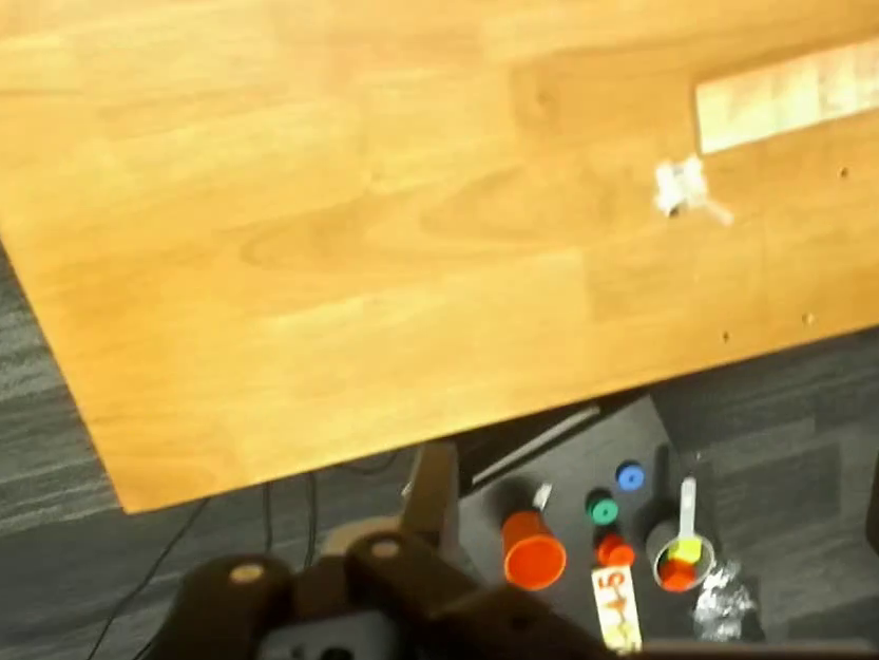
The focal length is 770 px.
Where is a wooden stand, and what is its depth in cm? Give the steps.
Position in the image: (822, 91)
Edges: (812, 53), (830, 121)
Size in the image = sqrt((830 - 812)^2 + (121 - 53)^2) = 70 px
Actual size: about 5.8 cm
Depth = focal length * actual size / size in the image = 770 * 5.8 / 70 = 63.8 cm
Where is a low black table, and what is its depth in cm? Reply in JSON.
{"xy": [577, 464], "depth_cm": 101.4}
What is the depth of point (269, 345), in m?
0.639
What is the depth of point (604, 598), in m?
1.087
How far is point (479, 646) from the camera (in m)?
0.087
